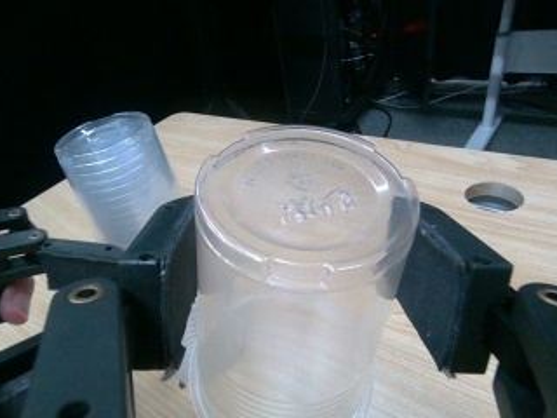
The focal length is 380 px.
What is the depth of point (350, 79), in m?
1.75
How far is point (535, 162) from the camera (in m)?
0.40
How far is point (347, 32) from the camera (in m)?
1.71
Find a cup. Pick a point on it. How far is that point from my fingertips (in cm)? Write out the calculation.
Where the fingertips would meet: at (286, 230), depth ≈ 11.2 cm
Cup: at (307, 202), depth ≈ 8.3 cm
Forward = object depth - fingertip depth = 8.3 - 11.2 = -2.9 cm
Right of the fingertips ≈ 0.2 cm
Down from the fingertips ≈ -0.8 cm
Straight-line distance = √(forward² + right² + down²) = √((-2.9)² + 0.2² + (-0.8)²) = 3.0 cm
